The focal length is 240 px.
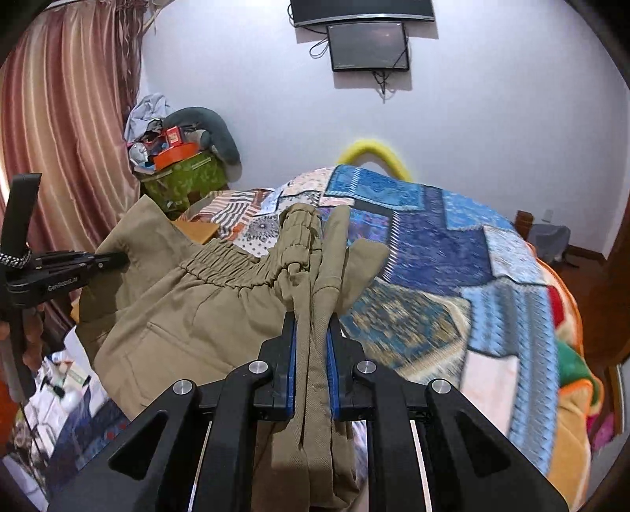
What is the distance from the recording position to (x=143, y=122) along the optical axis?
4.157 ft

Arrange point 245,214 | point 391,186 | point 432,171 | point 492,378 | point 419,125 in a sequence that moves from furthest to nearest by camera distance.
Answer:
1. point 432,171
2. point 419,125
3. point 245,214
4. point 391,186
5. point 492,378

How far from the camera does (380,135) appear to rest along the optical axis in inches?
45.04

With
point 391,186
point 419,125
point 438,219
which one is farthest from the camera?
point 419,125

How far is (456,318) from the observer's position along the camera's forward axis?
0.286 m

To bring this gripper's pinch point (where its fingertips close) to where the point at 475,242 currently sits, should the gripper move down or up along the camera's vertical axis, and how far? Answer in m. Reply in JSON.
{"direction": "up", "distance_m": 0.076}

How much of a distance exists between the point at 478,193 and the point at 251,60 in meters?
1.544

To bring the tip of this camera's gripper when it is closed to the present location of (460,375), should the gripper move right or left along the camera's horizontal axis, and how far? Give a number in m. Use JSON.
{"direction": "right", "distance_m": 0.188}

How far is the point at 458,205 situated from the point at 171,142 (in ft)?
4.707

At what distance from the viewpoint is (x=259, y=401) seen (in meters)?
0.064

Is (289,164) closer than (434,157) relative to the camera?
No

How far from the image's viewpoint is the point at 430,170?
116.4cm

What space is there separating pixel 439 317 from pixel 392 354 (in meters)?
0.095

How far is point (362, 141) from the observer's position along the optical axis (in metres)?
1.197

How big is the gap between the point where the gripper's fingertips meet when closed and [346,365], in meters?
0.051

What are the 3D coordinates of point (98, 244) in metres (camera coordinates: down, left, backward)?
(-0.108, 1.299, -1.094)

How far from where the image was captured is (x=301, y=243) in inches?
6.22

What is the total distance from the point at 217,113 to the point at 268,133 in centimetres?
40.4

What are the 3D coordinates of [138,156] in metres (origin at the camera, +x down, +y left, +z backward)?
(-0.727, 1.172, -1.268)

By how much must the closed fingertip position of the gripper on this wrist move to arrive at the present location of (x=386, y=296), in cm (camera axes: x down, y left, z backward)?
(1.0, -10.4, -18.5)

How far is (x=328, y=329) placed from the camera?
106mm

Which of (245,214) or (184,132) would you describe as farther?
(184,132)

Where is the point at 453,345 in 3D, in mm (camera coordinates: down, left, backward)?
(108, -190, -263)

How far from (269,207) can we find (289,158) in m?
0.901

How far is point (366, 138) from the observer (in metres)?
1.179

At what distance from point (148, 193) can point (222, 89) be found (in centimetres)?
83.5

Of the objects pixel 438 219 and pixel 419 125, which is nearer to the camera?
pixel 438 219
